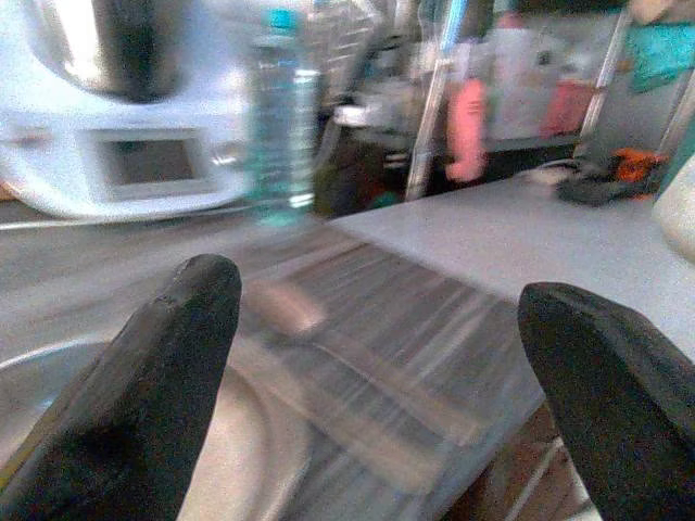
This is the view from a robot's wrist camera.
Guess how far the steel plate located at <234, 429> is from the lens. In cm, please. Answer in a sentence.
The steel plate located at <234, 429> has a depth from the camera of 21.7 cm.

How far do you reckon the steel plate located at <234, 429> is from the white kitchen machine located at <121, 121>? In cm, please. Answer in a sentence.
From the steel plate located at <234, 429> to the white kitchen machine located at <121, 121> it is 41.1 cm.

The spot at pixel <272, 261> and the spot at pixel <616, 83>: which is further from the camera? Answer in a sentence.
Between the spot at pixel <272, 261> and the spot at pixel <616, 83>, the object deeper in the scene is the spot at pixel <616, 83>.

Of the two, the white kitchen machine located at <121, 121> and the spot at pixel <375, 472>, which is closest to the camera? Answer in a sentence.
Comparing the white kitchen machine located at <121, 121> with the spot at pixel <375, 472>, the nearer to the camera is the spot at pixel <375, 472>.

From the viewpoint of this shot, is the spot at pixel <24, 277> under 60 cm away?
yes

